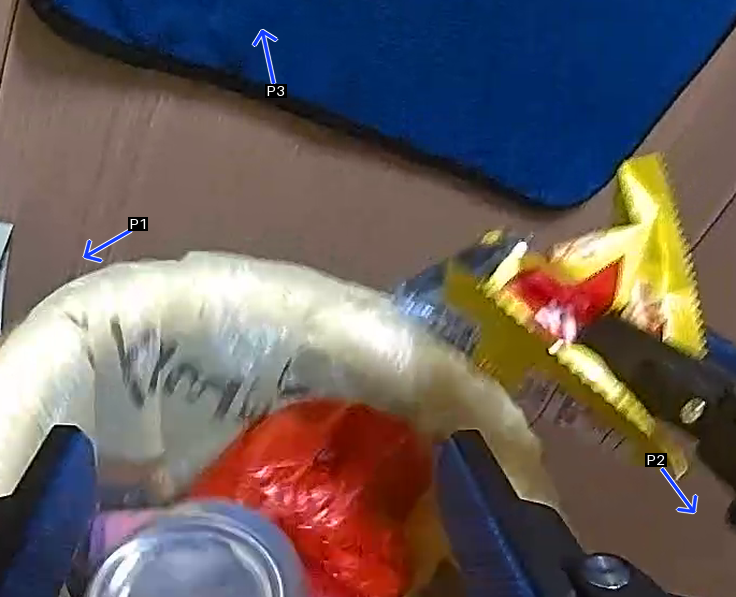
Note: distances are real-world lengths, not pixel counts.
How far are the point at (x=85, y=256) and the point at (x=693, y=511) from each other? 40.8 centimeters
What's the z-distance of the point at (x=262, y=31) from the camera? 23.6 centimeters
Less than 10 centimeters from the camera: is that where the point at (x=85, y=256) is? nope
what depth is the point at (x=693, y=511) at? 39.8 centimeters
